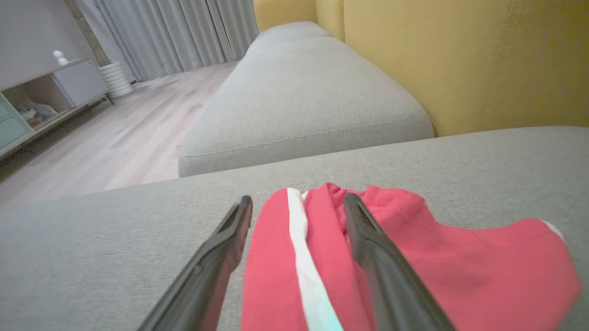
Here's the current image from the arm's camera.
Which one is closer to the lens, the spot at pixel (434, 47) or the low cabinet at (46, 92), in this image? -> spot at pixel (434, 47)
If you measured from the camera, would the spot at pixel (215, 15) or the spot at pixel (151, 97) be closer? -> spot at pixel (151, 97)
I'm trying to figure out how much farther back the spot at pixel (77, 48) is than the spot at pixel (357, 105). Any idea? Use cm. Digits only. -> 187.3
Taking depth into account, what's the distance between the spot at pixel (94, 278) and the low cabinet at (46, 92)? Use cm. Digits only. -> 275.3
